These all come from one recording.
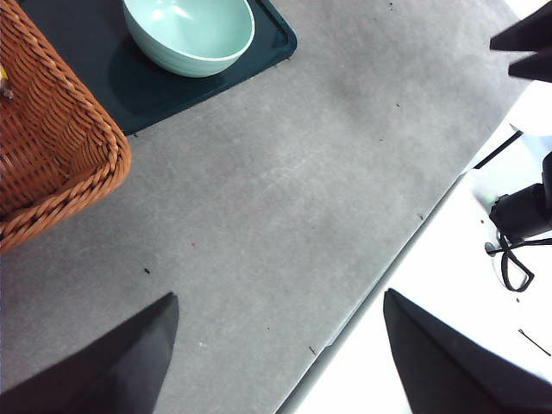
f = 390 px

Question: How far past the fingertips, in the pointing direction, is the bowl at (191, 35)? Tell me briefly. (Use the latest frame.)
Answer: Roughly 34.6 cm ahead of the tips.

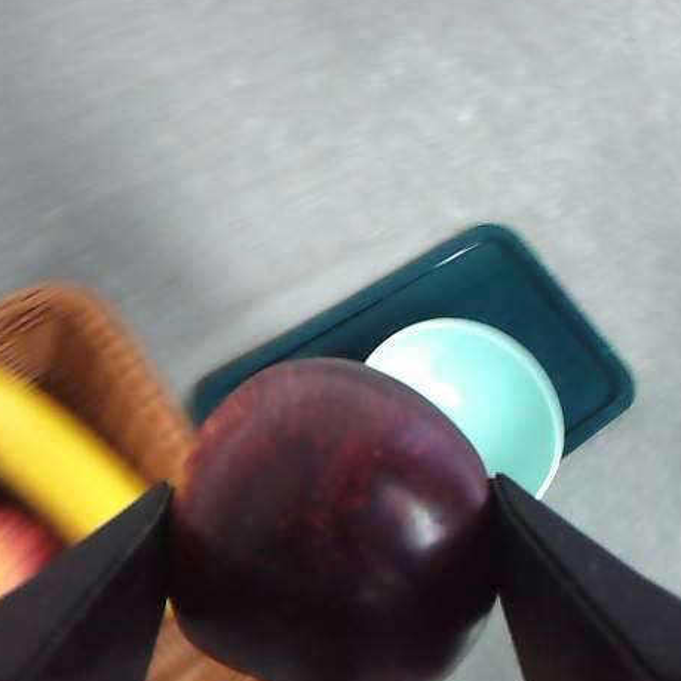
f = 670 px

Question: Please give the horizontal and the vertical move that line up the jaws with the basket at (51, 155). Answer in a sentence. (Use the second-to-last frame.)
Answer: Move 17.8 cm left and 0.2 cm up to align with the basket at (51, 155).

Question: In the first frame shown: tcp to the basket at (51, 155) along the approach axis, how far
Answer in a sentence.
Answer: It's 19.2 cm.

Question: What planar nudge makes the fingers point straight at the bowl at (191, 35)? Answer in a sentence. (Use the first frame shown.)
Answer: The offset is 9.7 cm left and 9.5 cm up.

